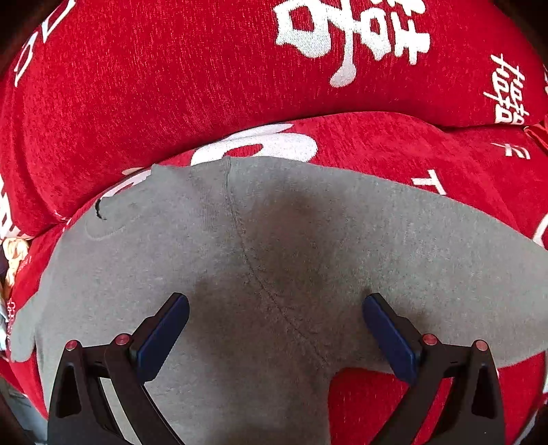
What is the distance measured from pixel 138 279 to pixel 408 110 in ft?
1.174

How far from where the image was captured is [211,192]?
172mm

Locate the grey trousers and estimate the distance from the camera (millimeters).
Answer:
[291, 246], 130 millimeters

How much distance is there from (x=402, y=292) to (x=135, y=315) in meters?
0.188

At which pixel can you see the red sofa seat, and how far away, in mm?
(428, 151), 176 mm

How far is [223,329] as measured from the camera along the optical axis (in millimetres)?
113

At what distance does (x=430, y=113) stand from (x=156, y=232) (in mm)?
365

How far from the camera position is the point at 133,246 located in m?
0.166

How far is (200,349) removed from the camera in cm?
10.9

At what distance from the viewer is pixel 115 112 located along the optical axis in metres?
0.155

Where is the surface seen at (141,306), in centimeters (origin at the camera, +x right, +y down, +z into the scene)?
(-10.4, 5.6, 13.2)

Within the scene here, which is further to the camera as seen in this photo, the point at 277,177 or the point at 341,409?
the point at 277,177

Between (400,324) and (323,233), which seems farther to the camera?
(323,233)

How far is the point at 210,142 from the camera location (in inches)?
9.32

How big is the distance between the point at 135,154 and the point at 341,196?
0.254 m

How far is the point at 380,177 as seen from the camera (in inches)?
6.39

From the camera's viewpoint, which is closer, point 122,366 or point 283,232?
point 122,366

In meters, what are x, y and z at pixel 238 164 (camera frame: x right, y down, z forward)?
(-0.035, -0.065, 0.188)

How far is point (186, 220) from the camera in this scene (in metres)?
0.162
